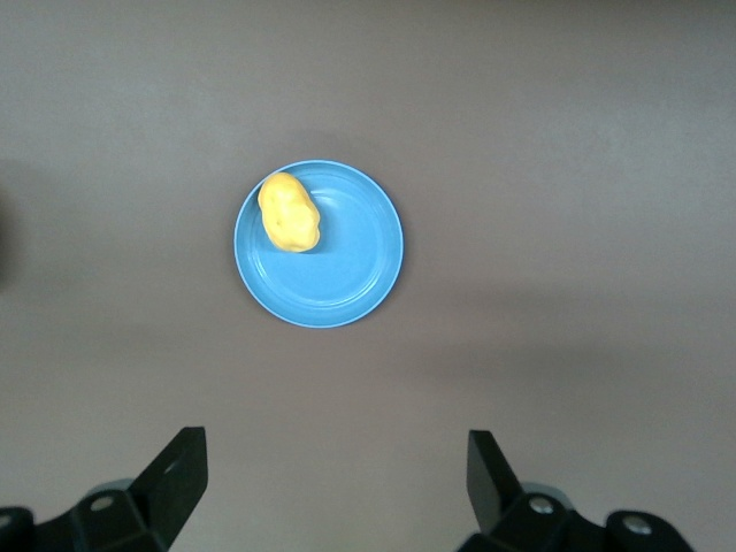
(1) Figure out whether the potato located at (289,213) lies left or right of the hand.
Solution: left
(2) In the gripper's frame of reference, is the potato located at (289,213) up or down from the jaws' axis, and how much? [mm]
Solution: up: 92
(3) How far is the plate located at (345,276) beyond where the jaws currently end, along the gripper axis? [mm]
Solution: 381
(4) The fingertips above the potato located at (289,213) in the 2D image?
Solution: no
